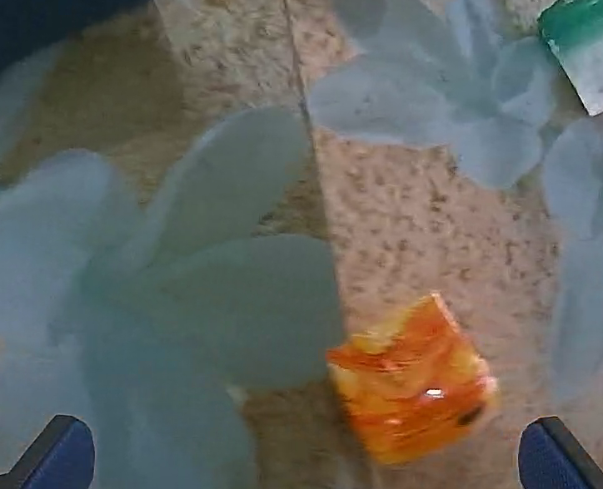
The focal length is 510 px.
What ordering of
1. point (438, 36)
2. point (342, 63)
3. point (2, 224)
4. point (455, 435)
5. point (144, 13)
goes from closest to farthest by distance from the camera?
point (455, 435) < point (2, 224) < point (144, 13) < point (342, 63) < point (438, 36)

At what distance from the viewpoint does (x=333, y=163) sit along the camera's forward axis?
248 mm

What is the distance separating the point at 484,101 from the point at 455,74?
0.077 feet

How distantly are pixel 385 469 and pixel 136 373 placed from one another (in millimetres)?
130

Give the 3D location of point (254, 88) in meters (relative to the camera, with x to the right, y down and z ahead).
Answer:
(-0.023, -0.076, 0.240)

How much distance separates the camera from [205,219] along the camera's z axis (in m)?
0.226

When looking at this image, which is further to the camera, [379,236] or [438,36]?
[438,36]

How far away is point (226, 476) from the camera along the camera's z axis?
0.213 meters

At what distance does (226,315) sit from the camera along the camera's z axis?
0.732ft

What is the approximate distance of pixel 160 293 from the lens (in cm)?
21.6

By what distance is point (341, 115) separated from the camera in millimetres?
253

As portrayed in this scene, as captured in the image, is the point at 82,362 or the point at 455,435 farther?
the point at 82,362

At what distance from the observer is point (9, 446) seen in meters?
0.186

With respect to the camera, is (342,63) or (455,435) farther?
(342,63)

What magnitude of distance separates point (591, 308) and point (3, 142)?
0.346 m

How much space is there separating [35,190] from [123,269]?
54 mm

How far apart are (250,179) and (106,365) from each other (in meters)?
0.106

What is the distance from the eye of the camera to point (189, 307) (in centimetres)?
21.9

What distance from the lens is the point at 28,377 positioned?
0.635 feet

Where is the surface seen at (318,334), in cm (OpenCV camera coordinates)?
(0.8, 4.2, 23.4)

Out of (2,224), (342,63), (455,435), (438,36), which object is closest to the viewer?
(455,435)

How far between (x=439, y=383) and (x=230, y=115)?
0.151 meters

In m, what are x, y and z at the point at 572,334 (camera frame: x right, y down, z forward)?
(0.169, 0.054, 0.283)
